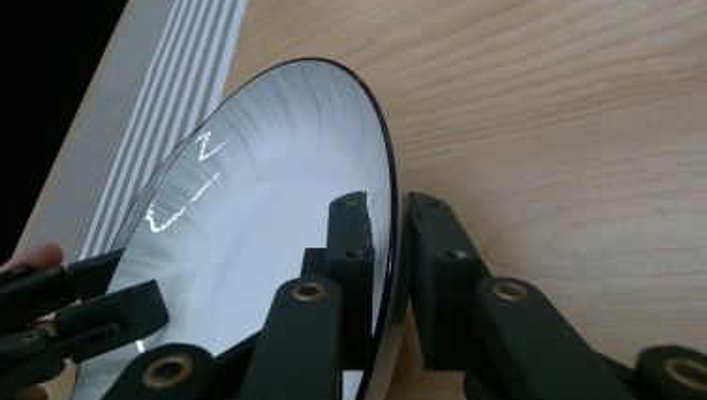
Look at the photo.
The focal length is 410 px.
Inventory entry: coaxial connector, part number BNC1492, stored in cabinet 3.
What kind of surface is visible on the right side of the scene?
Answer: It is a light brown surface with a wood grain.
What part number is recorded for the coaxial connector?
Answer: The recorded part number is BNC1492.
Need the camera-distance difference: the spot at x=311, y=190 minus the spot at x=544, y=384. Report lengths in centimetres. Roughly is fine. Digits only.
Answer: 13
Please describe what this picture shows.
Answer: The picture shows black gripper jaws at the dark rim of a tilted, glossy, pale plate, with a second black gripper at the left and a striped material nearby.
Let me know the depth of the top plate at x=266, y=183. Report lengths in centimetres. Roughly is fine. Digits only.
Answer: 20
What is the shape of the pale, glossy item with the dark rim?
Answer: It is round and shallow, appearing as an oval because it is tilted.
